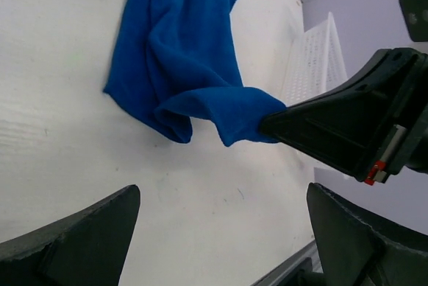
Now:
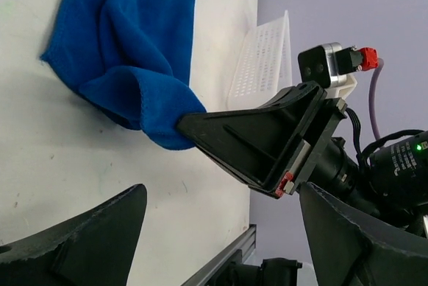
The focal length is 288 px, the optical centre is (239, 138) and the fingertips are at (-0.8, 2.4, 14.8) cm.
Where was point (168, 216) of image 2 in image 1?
[226, 221]
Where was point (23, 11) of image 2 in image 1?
[87, 57]
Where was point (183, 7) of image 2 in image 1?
[222, 28]
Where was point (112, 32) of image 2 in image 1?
[157, 61]
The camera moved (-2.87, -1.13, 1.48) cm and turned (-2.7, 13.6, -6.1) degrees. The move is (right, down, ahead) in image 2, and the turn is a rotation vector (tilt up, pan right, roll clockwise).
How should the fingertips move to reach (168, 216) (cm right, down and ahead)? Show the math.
Match in image 1: (226, 221)
Lens distortion: small
With the camera's turn undone = (226, 221) rotated by (2.7, -13.6, 6.1) degrees = (148, 204)
Shift in x = 148 − 168 = -20 px
Pixels from centre = 148 − 239 = -91 px
Depth = (focal length × move right − pixels from centre × move ahead) ÷ shift = (288 × (-2.87) − (-91) × 1.48) ÷ (-20) = (-826.56 − (-134.68)) ÷ (-20) = -691.88 ÷ (-20) = 34.6 cm
Right of the camera = (x − centre x) × depth ÷ focal length = (168 − 239) × 34.6 ÷ 288 = -8.5 cm
Down from the camera = (y − centre y) × depth ÷ focal length = (216 − 138) × 34.6 ÷ 288 = 9.4 cm
From the fingertips = (right, down, depth) − fingertips = (-8.5, 9.4, 34.6) − (-0.8, 2.4, 14.8) = (-7.7, 7.0, 19.8) cm
Would closing now pinch that exact spot? no
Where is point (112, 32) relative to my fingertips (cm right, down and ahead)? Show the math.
Match in image 1: (157, 61)
Lens distortion: small
With the camera's turn undone = (157, 61) rotated by (2.7, -13.6, 6.1) degrees = (85, 24)
Shift in x = 85 − 112 = -27 px
Pixels from centre = 85 − 239 = -154 px
Depth = (focal length × move right − pixels from centre × move ahead) ÷ shift = (288 × (-2.87) − (-154) × 1.48) ÷ (-27) = (-826.56 − (-227.92)) ÷ (-27) = -598.64 ÷ (-27) = 22.2 cm
Right of the camera ≈ -9.9 cm
Down from the camera ≈ -8.3 cm
From the fingertips = (right, down, depth) − fingertips = (-9.9, -8.3, 22.2) − (-0.8, 2.4, 14.8) = (-9.1, -10.7, 7.4) cm
Would closing now pinch that exact spot? no
